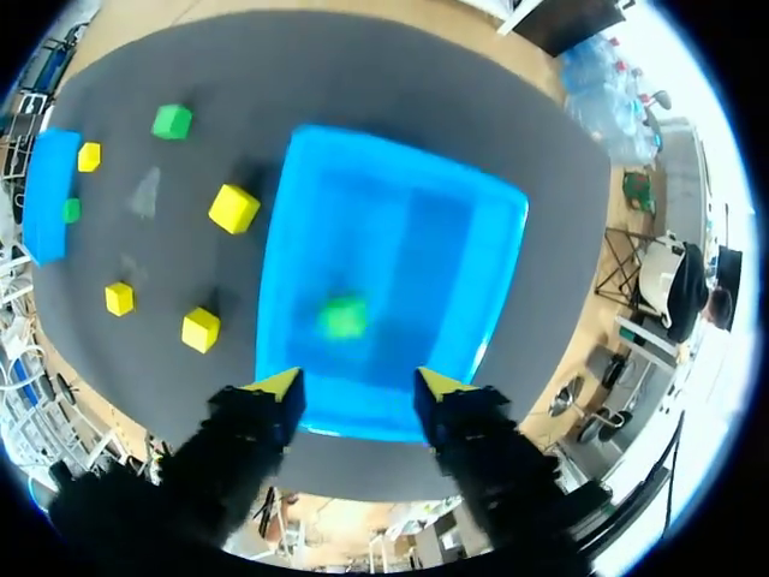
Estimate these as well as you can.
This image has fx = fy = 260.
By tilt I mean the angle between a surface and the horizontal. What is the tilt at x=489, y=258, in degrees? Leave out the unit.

87

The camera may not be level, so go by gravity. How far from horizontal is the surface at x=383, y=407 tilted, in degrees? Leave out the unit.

89

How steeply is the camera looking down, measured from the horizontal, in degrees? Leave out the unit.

73

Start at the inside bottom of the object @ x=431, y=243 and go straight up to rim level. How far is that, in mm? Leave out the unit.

71

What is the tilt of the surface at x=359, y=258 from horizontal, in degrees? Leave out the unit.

1

